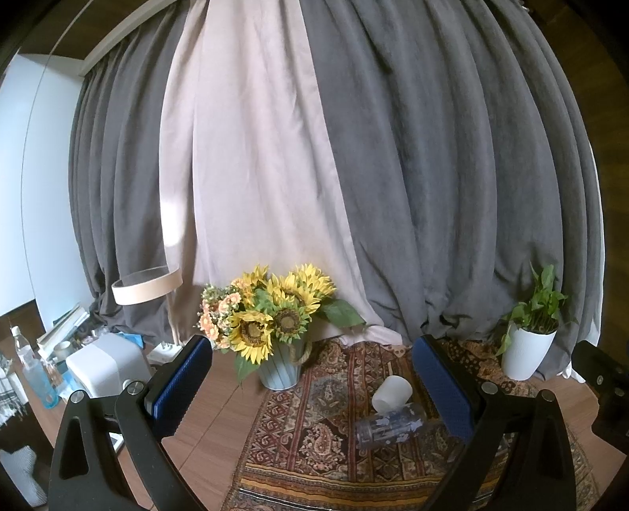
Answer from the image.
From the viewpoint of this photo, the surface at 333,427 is 38 cm away.
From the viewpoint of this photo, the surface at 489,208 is 39 cm away.
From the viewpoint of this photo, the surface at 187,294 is 67 cm away.
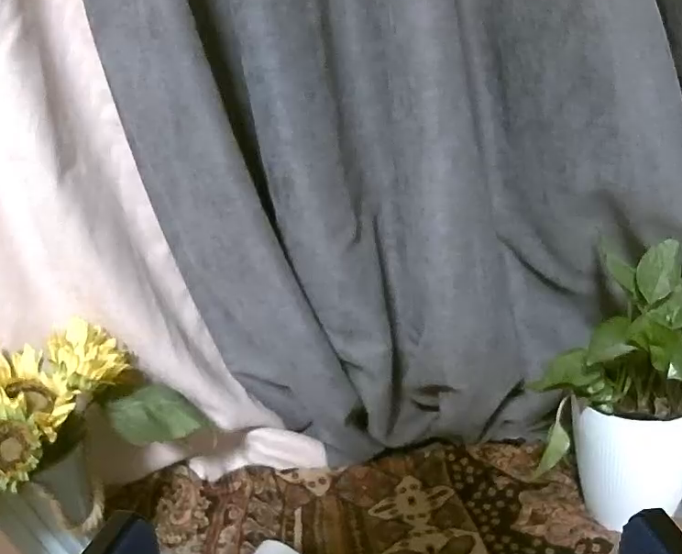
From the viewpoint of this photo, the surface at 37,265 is 55 cm away.
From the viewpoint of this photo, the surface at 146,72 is 49 cm away.
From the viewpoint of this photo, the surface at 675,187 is 42 cm away.
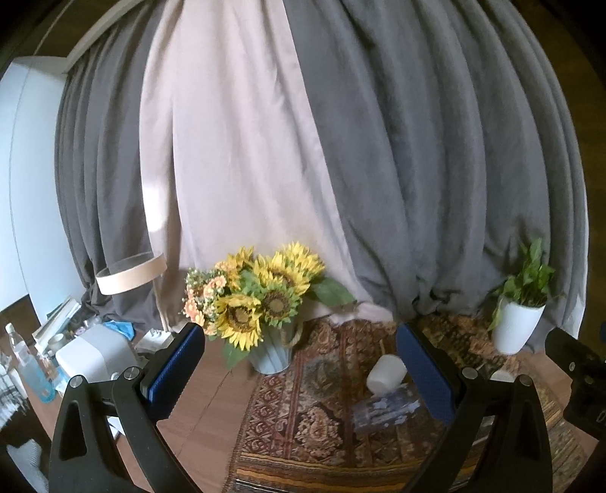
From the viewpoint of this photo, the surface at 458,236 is 41 cm away.
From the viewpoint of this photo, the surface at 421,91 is 34 cm away.
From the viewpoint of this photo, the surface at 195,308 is 36 cm away.
